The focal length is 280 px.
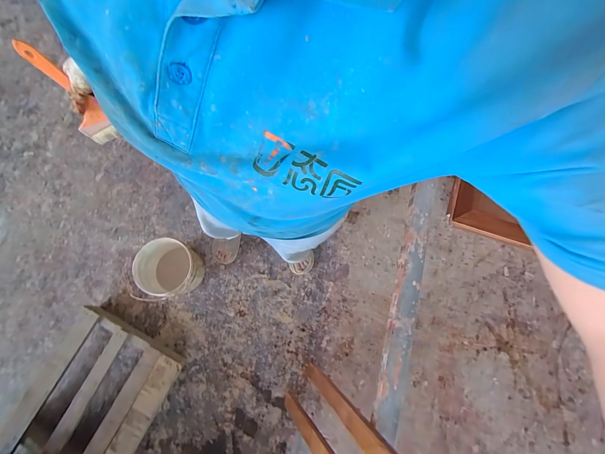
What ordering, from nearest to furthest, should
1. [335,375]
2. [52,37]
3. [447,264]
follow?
1. [335,375]
2. [447,264]
3. [52,37]

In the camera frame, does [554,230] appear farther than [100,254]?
No

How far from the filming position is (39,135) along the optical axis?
1.44 m

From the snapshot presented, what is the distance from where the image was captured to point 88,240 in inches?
50.31

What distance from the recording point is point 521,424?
112.8 centimetres

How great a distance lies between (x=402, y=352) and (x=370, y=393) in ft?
1.92

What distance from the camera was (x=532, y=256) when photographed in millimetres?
1265

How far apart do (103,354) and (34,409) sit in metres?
0.30

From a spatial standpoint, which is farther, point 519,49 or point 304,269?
point 304,269

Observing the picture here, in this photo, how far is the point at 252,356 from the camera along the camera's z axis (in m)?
1.17

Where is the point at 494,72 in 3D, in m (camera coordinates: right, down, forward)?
(0.083, -0.066, 0.123)

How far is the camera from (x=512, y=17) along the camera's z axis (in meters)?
0.11

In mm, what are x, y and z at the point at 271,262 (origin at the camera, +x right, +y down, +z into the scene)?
(-142, 159, 1256)

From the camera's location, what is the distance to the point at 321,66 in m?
0.16

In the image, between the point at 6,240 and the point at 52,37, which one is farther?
the point at 52,37

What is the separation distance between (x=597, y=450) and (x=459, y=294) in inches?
29.72

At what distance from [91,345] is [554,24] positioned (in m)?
1.56

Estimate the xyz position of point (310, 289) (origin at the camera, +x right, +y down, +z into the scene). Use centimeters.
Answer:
(3.3, 27.7, 123.5)

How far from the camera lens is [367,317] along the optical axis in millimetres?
1213

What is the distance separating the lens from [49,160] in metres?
1.37

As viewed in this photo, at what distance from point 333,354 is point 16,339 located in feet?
4.41

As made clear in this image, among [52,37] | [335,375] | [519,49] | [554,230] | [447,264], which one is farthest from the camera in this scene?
[52,37]

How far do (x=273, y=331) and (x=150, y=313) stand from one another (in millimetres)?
537
